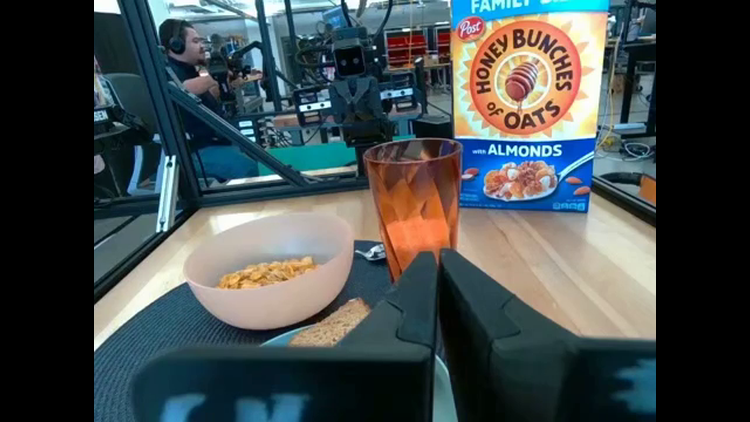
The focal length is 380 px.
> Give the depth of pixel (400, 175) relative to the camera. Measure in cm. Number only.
31.8
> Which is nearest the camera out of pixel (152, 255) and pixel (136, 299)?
pixel (136, 299)
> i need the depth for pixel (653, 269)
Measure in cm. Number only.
39.9
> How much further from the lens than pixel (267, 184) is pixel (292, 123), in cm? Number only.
130.0
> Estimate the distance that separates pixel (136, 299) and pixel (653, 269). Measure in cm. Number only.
59.3
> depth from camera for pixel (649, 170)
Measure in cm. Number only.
194.5
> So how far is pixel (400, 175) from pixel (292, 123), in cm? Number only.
190.1
